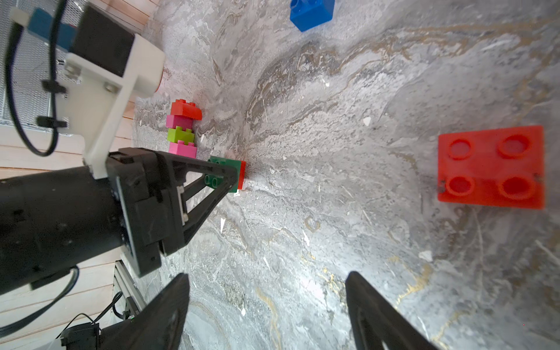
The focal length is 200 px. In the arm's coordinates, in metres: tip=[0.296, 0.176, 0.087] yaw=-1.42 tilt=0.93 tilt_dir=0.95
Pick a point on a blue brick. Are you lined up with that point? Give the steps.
Blue brick: pixel (311, 12)
Where the gripper would land if lowered vertically: (339, 254)
Error right in the picture ≈ -0.008 m
Error up in the picture ≈ 0.183 m
Picture right, in the arm's axes = (cos(yaw), sin(yaw)) = (cos(-1.42), sin(-1.42)) = (0.150, -0.989)
Picture up, in the arm's axes = (-sin(yaw), cos(yaw)) = (0.989, 0.150)
Move = error right · picture right + error up · picture up = -0.008 · (0.150, -0.989) + 0.183 · (0.989, 0.150) = (0.180, 0.035) m
Target = tip + move = (0.296, 0.176) + (0.180, 0.035) = (0.476, 0.211) m
Distance to move = √(0.180² + 0.035²) = 0.183 m
Lined up (within 0.02 m)? 0.183 ≥ 0.02, so no
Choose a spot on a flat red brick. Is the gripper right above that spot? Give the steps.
Flat red brick: pixel (490, 166)
Where the gripper would land if lowered vertically: (339, 254)
Error right in the picture ≈ 0.080 m
Error up in the picture ≈ 0.052 m
Picture right, in the arm's axes = (cos(yaw), sin(yaw)) = (cos(-1.42), sin(-1.42)) = (0.150, -0.989)
Picture up, in the arm's axes = (-sin(yaw), cos(yaw)) = (0.989, 0.150)
Move = error right · picture right + error up · picture up = 0.080 · (0.150, -0.989) + 0.052 · (0.989, 0.150) = (0.063, -0.071) m
Target = tip + move = (0.296, 0.176) + (0.063, -0.071) = (0.359, 0.105) m
Distance to move = √(0.063² + (-0.071)²) = 0.095 m
Lined up (within 0.02 m)? 0.095 ≥ 0.02, so no
